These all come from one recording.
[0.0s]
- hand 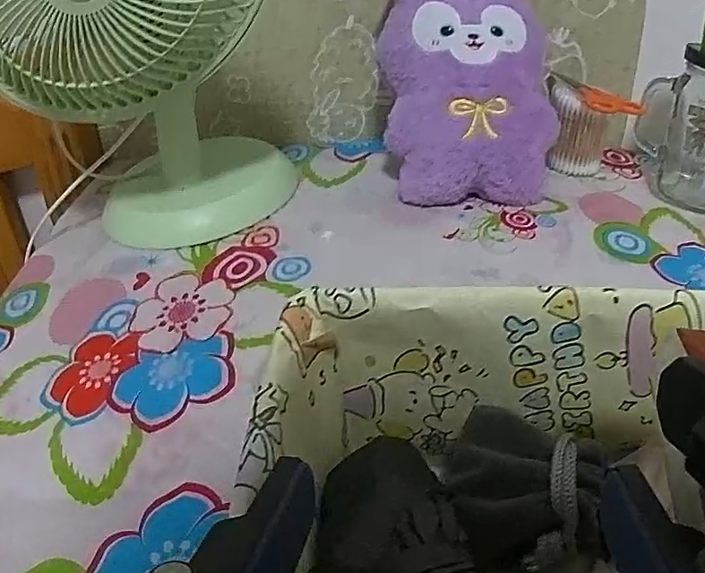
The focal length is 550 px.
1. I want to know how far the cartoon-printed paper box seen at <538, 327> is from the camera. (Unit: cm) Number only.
17.2
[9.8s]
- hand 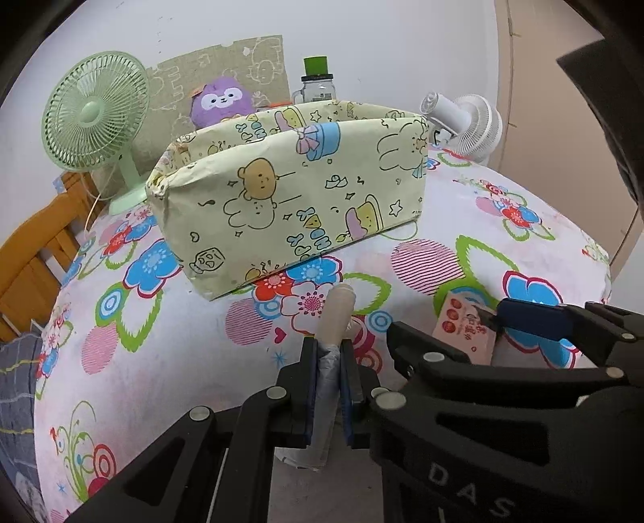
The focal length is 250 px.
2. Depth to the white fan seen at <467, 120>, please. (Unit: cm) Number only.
57.4
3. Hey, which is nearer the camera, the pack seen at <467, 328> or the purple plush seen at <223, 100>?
pack
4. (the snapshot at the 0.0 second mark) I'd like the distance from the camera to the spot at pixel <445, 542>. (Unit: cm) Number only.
13.7
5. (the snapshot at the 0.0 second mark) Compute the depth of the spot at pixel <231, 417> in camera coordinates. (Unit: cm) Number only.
26.7
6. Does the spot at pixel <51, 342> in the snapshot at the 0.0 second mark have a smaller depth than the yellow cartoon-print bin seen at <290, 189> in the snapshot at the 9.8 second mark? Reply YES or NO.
NO
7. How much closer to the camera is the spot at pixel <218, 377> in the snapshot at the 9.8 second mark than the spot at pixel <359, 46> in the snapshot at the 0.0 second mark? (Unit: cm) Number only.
35.9
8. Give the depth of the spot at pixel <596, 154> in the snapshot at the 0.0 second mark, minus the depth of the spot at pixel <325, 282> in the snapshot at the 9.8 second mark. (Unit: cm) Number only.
28.3
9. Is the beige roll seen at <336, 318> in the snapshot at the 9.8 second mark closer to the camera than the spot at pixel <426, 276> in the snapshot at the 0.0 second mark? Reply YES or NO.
YES
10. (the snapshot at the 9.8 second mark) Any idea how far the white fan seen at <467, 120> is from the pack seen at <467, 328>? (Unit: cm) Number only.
79.8
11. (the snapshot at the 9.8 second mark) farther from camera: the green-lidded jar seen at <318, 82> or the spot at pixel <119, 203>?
green-lidded jar seen at <318, 82>
